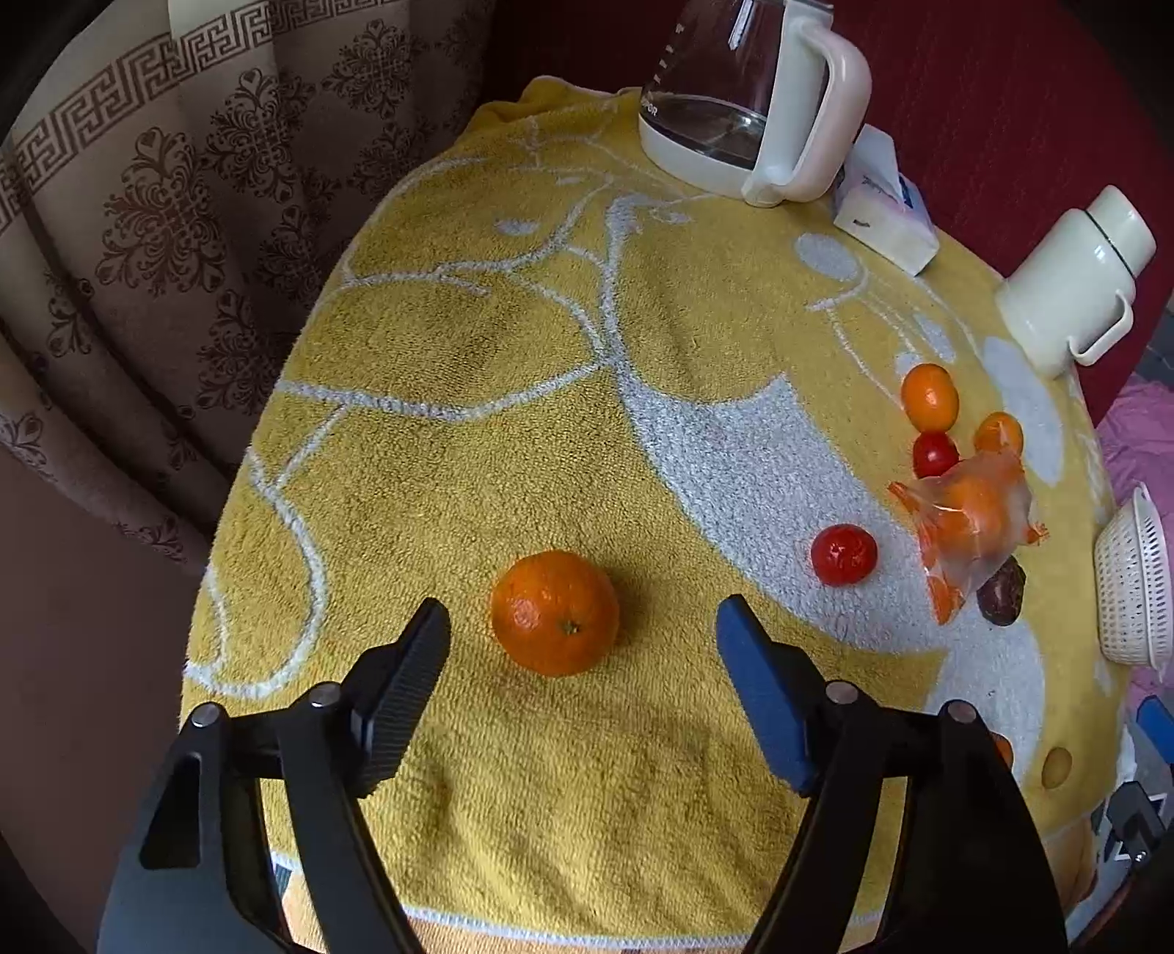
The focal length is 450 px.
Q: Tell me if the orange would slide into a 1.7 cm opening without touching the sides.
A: No.
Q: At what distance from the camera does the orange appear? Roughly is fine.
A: About 12 cm.
